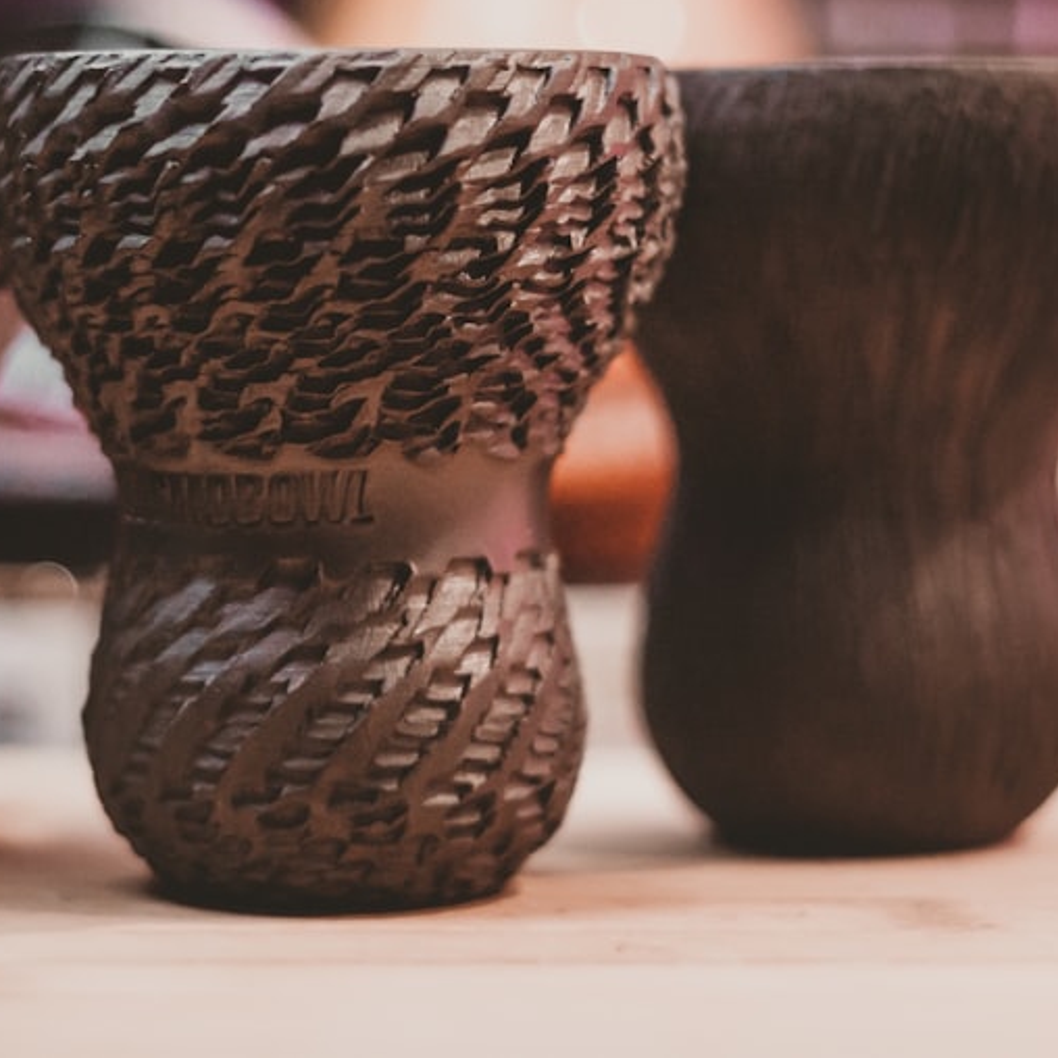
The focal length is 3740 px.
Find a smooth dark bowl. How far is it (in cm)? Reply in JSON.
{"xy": [888, 436], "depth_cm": 47.6}
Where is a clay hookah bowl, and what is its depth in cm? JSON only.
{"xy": [336, 438], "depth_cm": 43.0}
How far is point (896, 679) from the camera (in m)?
0.471
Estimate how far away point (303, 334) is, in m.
0.422
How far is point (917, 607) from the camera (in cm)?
47.3
